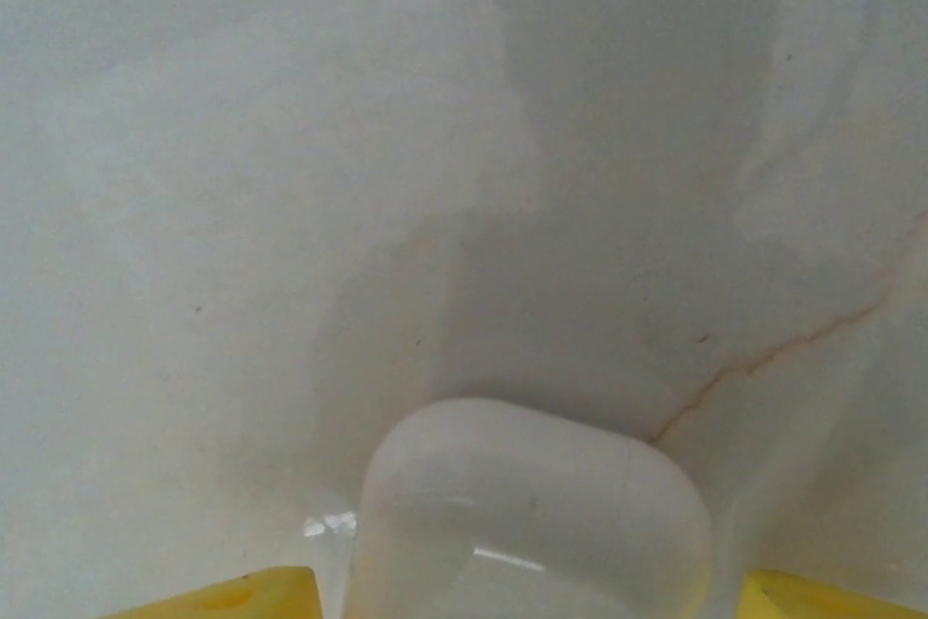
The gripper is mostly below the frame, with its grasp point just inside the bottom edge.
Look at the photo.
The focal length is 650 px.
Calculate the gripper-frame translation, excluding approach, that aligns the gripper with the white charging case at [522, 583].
1 millimetre to the left, then 21 millimetres up
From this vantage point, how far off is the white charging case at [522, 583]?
68 millimetres
